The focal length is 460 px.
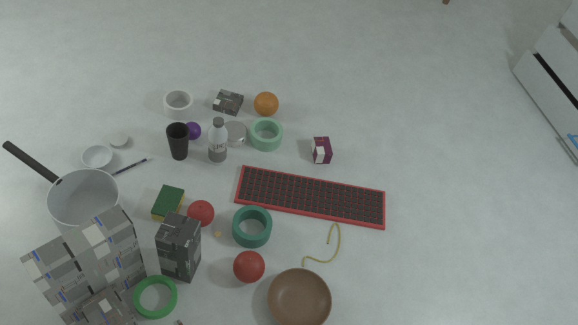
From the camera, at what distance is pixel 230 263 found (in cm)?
117.8

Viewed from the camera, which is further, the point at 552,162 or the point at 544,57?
the point at 544,57

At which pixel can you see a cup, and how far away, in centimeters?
(178, 144), 127.7 centimeters

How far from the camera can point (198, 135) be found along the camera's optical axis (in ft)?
4.51

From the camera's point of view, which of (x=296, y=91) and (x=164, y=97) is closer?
(x=164, y=97)

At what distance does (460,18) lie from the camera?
79.33 inches

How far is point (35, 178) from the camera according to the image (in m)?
1.25

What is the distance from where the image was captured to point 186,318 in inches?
42.54

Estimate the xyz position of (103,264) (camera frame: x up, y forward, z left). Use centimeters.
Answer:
(-21.1, 94.6, 38.3)

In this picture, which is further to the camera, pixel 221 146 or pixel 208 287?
pixel 221 146

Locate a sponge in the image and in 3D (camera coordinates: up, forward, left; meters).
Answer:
(167, 202), at (-0.105, 1.217, 0.323)

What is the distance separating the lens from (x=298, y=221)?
128.1 cm

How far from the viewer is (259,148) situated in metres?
1.40

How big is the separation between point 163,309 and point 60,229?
32.4 centimetres

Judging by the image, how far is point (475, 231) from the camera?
134.6cm

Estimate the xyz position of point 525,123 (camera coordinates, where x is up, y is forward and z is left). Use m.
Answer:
(0.141, 1.660, -0.857)

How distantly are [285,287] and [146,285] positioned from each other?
0.34m

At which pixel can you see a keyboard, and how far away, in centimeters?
(311, 197), 131.9 centimeters

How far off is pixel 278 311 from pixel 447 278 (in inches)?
18.69

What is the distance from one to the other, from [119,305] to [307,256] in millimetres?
477

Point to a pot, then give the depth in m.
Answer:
[73, 192], 1.220 m
